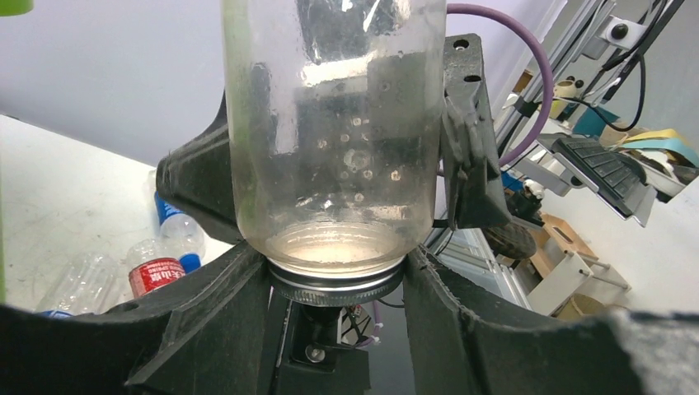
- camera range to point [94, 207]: 586 millimetres.
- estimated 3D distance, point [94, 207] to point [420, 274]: 655 millimetres.
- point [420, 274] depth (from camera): 103 millimetres.
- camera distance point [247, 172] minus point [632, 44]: -450 millimetres.
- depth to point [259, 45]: 86 millimetres.
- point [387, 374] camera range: 556 millimetres.
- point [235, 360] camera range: 99 millimetres.
